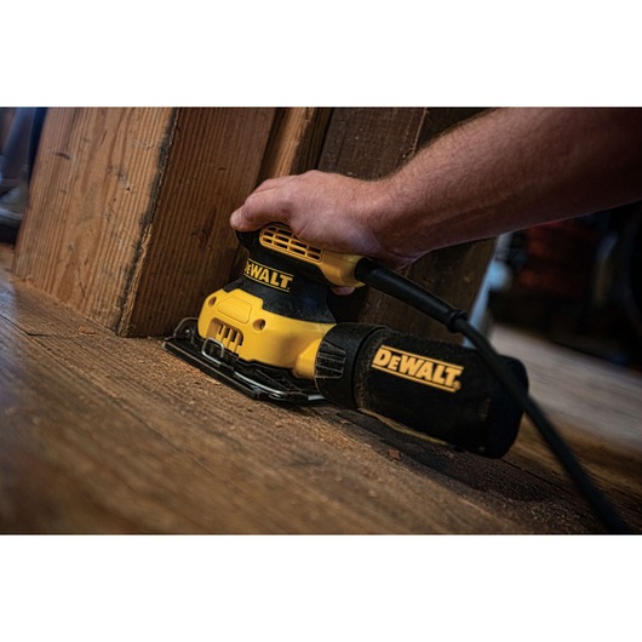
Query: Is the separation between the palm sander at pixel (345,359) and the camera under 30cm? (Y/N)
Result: N.
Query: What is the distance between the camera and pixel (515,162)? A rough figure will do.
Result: 56cm.
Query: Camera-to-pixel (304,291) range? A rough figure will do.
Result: 67cm.
